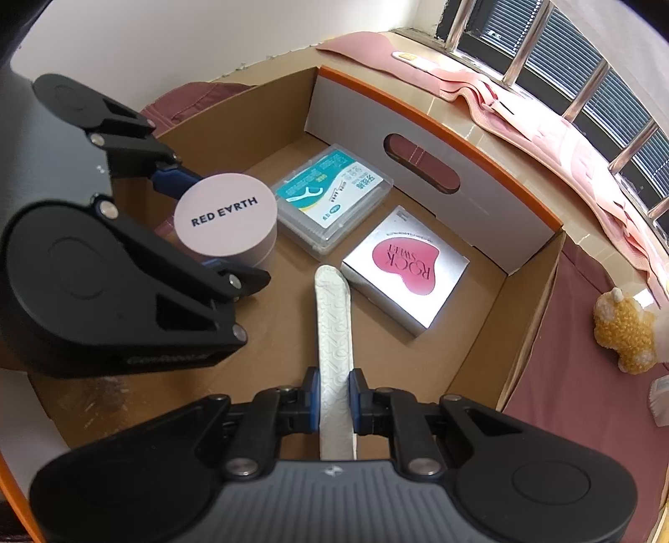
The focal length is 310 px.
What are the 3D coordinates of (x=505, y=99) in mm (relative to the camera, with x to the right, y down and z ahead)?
(276, -329, 367)

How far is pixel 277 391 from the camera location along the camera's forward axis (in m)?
0.100

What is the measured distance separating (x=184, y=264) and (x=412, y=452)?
91 millimetres

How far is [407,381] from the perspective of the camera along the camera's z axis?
0.184 metres

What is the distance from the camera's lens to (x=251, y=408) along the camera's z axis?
8.3 centimetres

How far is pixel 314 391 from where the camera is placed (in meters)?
0.114

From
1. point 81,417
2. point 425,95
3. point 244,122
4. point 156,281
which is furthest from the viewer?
point 425,95

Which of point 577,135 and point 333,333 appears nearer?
point 333,333

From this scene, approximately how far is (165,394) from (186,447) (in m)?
0.120

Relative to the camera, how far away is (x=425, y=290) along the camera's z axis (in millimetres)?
189

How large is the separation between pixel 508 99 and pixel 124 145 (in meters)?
0.538

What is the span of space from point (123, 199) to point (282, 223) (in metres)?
0.105

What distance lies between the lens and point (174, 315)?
87 mm

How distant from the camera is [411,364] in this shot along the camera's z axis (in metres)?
0.188

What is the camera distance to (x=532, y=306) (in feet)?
0.501

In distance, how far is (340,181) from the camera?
0.201 metres

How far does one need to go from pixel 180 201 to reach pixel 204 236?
0.028 meters

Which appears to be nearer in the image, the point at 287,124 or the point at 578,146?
the point at 287,124

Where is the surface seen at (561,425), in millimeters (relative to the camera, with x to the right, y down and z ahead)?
(180, 97, 184)

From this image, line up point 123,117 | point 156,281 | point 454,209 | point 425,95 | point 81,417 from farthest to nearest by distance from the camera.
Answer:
point 425,95 → point 454,209 → point 81,417 → point 123,117 → point 156,281

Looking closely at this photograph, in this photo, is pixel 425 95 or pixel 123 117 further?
pixel 425 95

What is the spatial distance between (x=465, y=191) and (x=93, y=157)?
0.223 m

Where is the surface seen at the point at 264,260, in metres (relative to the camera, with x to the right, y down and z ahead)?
(-0.038, -0.023, 0.165)
